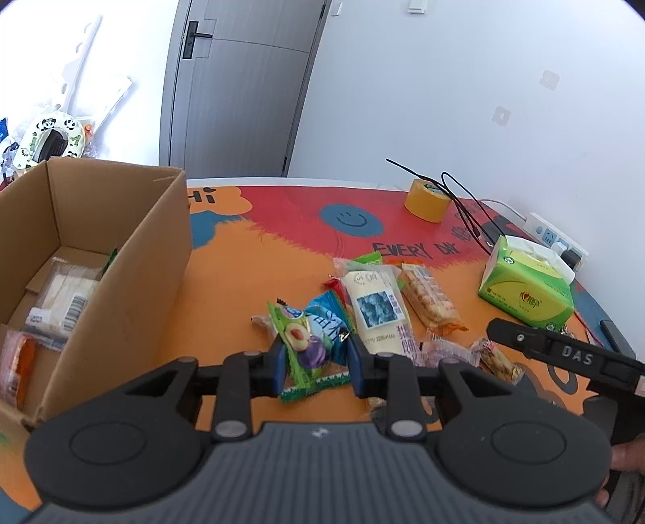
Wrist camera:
Compared with the point at [489, 42], is the point at [82, 313] farther from the camera?
Answer:
no
I'd like the distance from the camera to the point at [64, 331]. A rough figure will do. Tell me briefly.
Answer:
Depth: 6 inches.
I need to know: is the point at [157, 107] over 80 inches from the camera?
Answer:
no
how far behind the point at [116, 176], depth-wise, is the point at [286, 118]? A rough figure will do. Tell me briefly.
Answer:
The gap is 62 inches.
Depth estimate for the point at [402, 61], please. A rough figure will do. Tell me briefly.
Answer:
Roughly 38 inches from the viewpoint.
Can you estimate how far the point at [82, 313] is from the point at [402, 61]? A rough figure will do. Tell me briefly.
Answer:
Somewhere around 51 inches.
